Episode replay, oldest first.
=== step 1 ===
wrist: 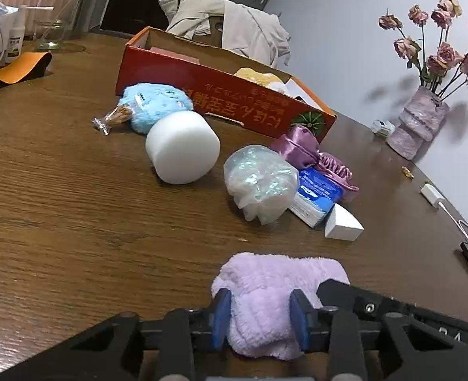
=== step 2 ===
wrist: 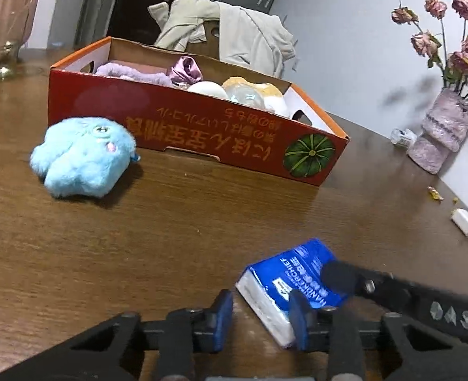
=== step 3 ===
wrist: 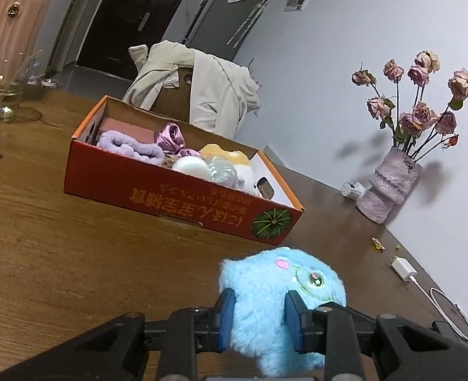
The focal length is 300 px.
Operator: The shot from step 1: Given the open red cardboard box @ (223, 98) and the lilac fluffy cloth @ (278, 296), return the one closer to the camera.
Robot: lilac fluffy cloth
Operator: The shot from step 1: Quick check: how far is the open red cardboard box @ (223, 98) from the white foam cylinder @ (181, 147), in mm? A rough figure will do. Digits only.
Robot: 187
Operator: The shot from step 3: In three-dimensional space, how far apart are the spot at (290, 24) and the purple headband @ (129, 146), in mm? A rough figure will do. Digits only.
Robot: 2134
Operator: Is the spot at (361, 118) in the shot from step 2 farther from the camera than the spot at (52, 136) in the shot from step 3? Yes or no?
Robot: Yes.
